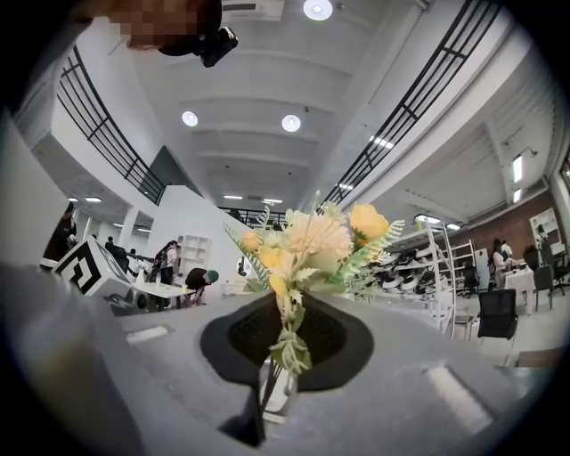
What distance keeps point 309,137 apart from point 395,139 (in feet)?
12.40

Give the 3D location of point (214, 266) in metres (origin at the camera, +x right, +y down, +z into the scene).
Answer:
(-2.097, 1.220, 3.423)

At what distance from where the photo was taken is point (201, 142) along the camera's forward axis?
16.192 feet

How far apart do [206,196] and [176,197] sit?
4095mm

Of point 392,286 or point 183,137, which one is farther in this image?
point 183,137

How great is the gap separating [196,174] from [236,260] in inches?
216.44

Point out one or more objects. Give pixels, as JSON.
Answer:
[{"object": "flowers", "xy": [307, 245]}]

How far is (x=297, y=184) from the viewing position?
25.399ft

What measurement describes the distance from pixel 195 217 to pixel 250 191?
513.5 cm

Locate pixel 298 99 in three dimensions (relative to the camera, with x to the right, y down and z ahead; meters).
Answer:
(0.335, -4.119, 3.523)

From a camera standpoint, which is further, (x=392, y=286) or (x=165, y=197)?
(x=165, y=197)

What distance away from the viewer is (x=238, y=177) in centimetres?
725.3

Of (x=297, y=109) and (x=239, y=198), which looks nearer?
(x=297, y=109)

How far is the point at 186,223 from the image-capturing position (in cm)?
357.0

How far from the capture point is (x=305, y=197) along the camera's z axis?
777.9 centimetres

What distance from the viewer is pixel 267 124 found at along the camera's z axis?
4445mm

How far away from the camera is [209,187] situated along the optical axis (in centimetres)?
778.5

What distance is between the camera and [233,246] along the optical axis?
3769mm
